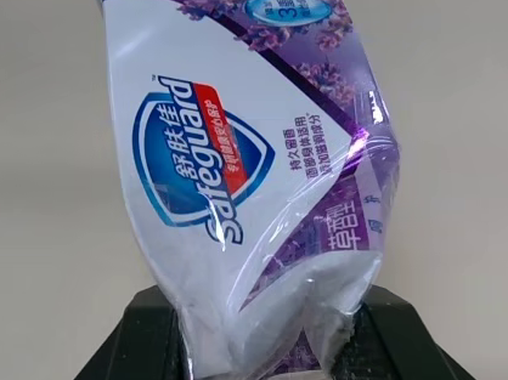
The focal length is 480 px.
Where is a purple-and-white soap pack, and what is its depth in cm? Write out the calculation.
Pixel: (258, 152)
Edge pixels: (123, 191), (392, 131)
Size in pixels = √((392 - 123)² + (191 - 131)²) = 276 px
Physical size ≈ 5.3 cm
Depth = focal length · physical size / size in pixels = 480 · 5.3 / 276 = 9.2 cm
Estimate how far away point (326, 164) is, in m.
0.089
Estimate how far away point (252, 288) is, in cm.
7.9
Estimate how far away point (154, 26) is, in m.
0.102
